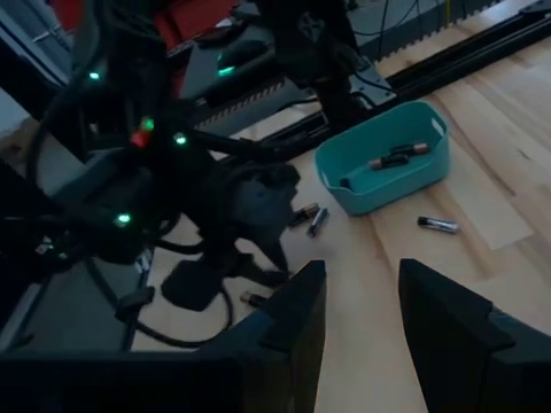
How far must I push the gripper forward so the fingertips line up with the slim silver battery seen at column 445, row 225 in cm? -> 25.5 cm
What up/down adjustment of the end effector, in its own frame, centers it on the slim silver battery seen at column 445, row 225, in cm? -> down 9.3 cm
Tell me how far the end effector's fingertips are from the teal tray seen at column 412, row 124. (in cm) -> 40.5 cm
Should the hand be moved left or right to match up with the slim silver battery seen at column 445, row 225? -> right
